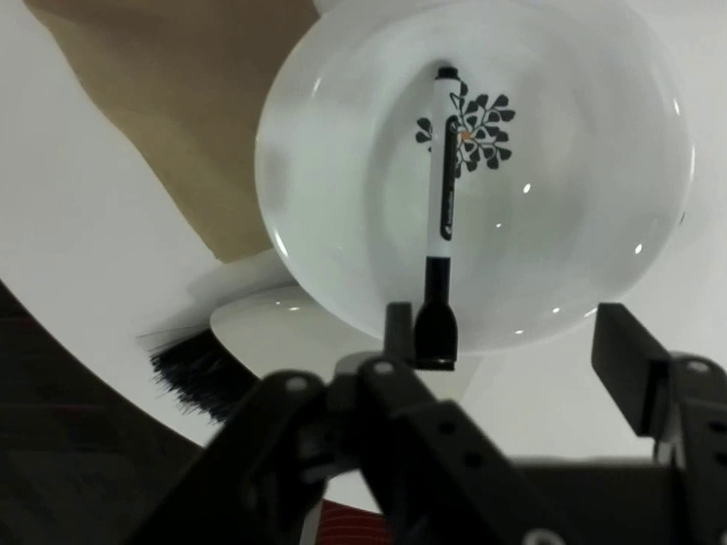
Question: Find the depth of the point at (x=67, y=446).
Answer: It's 1687 millimetres away.

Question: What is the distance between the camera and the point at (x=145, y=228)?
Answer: 284 millimetres.

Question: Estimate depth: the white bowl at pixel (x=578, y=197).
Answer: I'd estimate 226 millimetres.

